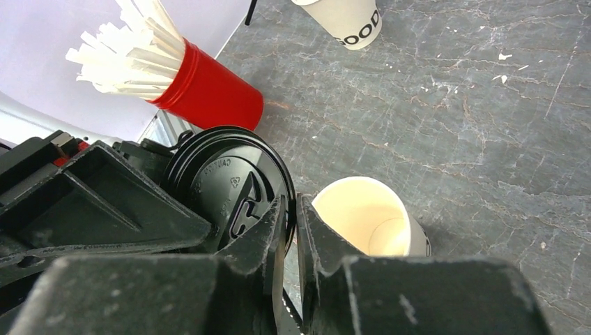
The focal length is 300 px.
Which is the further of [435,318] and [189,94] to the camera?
[189,94]

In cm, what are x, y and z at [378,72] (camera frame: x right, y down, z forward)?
(10.9, -12.3, 38.6)

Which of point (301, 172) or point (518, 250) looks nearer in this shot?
point (518, 250)

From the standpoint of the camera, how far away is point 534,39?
287 mm

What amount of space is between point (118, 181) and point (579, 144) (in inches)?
13.43

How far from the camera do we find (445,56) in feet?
1.103

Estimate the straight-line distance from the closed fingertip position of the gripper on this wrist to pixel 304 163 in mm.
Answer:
265

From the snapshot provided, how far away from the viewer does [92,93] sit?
0.648m

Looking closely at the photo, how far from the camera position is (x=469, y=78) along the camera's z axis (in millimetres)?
313

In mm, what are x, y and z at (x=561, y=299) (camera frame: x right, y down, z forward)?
(199, 97, 223)

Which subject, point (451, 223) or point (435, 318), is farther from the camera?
point (451, 223)

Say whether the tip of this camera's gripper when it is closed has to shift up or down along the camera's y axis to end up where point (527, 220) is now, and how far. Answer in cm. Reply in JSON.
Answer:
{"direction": "down", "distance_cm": 2.7}

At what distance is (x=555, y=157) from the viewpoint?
0.250 m

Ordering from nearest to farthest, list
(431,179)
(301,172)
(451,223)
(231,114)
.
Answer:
(451,223)
(431,179)
(301,172)
(231,114)

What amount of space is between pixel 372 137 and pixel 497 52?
150 mm

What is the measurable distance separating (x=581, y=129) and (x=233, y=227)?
28.8 centimetres

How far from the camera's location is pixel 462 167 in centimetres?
29.2

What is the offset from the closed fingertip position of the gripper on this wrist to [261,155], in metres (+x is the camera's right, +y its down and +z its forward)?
(-0.016, -0.023, 0.012)

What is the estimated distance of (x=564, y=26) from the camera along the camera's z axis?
0.276m

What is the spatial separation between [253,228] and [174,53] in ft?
1.146

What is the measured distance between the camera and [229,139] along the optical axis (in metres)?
0.168

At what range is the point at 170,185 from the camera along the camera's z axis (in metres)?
0.184

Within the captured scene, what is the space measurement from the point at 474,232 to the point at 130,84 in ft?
1.325

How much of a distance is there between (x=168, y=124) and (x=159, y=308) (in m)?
0.735

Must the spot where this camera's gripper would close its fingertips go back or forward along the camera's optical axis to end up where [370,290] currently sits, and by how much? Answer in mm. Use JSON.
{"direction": "back", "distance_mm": 116}

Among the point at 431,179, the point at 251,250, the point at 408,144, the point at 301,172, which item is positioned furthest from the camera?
the point at 301,172

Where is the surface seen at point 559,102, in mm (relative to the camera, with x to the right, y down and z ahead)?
(231, -58, 260)
